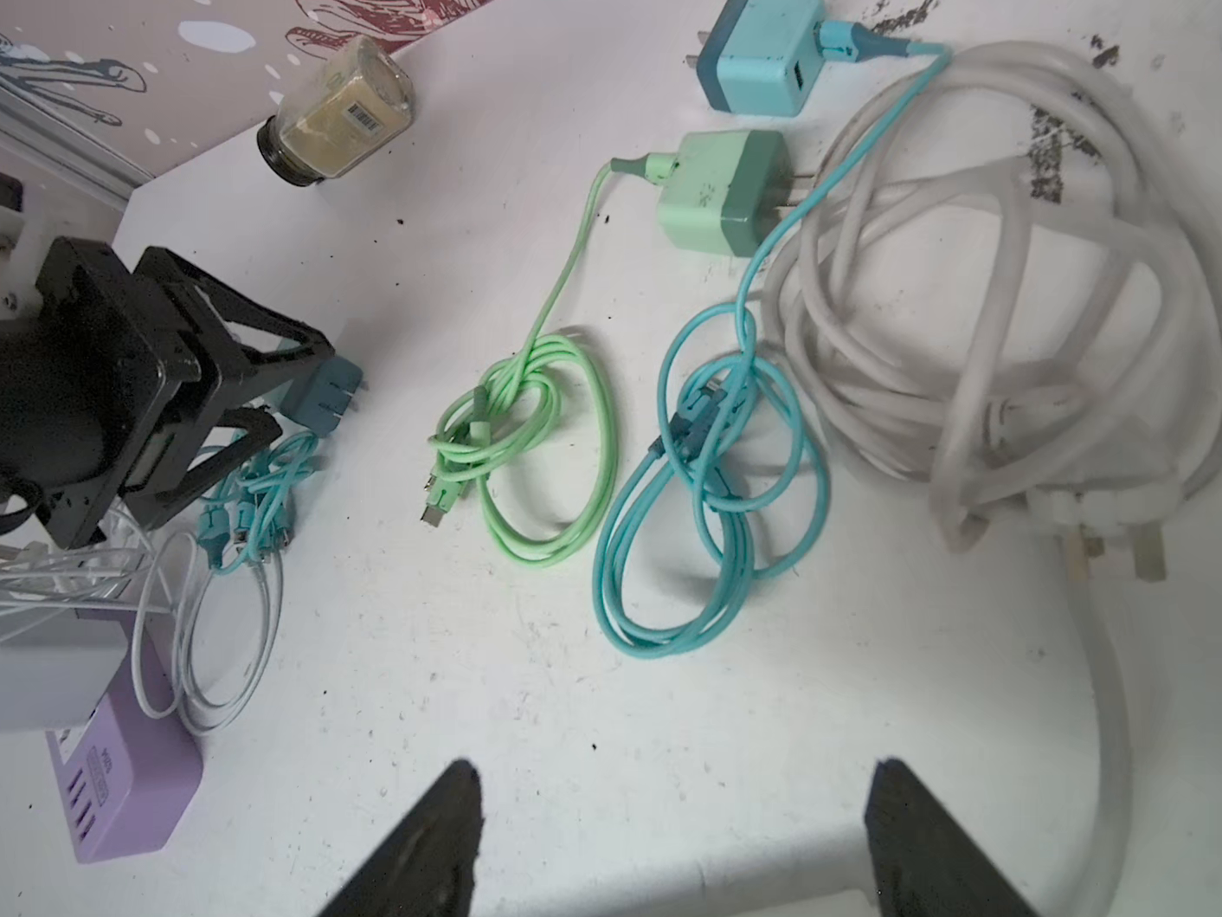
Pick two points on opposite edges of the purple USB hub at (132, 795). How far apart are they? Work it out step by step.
Actual size ≈ 7.7 cm
Endpoints: (77, 727), (167, 839)
Apparent size = √((167 - 77)² + (839 - 727)²) = 144 px
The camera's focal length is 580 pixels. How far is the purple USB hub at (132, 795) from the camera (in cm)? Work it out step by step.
Distance = focal length × actual size / apparent size = 580 × 7.7 / 144 = 31.0 cm
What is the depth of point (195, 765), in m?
0.305
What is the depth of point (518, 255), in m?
0.312
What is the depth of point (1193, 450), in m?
0.160
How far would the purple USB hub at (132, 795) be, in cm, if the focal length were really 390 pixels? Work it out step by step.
Distance = focal length × actual size / apparent size = 390 × 7.7 / 144 = 20.9 cm
